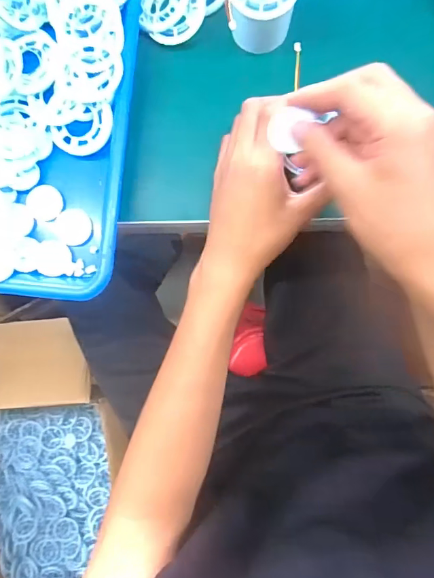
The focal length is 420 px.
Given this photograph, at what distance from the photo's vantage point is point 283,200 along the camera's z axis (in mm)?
316

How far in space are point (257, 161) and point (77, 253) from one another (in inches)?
7.09

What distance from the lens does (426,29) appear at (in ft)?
1.24

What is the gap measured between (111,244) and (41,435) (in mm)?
796

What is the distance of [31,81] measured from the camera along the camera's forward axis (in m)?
0.36

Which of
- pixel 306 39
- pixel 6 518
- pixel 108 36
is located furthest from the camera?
pixel 6 518

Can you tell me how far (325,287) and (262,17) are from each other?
13.73 inches

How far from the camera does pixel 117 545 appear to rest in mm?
316

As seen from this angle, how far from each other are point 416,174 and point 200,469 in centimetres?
28.7

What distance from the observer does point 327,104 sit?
0.26 m

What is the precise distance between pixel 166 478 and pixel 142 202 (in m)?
0.24

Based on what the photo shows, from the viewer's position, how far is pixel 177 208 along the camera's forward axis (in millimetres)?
404

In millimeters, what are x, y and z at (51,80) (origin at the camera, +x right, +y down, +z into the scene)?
(-146, -185, 360)

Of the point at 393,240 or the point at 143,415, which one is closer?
the point at 393,240

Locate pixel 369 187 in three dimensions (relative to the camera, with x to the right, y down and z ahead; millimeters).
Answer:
(89, -60, 249)

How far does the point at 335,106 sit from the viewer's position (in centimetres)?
25.6

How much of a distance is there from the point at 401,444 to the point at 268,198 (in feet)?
0.92

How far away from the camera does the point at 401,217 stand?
24.4 centimetres

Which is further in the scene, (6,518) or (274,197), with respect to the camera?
(6,518)

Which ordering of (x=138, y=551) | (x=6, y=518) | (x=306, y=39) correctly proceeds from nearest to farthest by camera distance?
(x=138, y=551), (x=306, y=39), (x=6, y=518)

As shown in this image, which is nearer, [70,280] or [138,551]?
[138,551]

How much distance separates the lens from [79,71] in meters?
0.36

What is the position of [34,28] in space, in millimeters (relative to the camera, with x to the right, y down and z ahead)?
(-165, -235, 366)
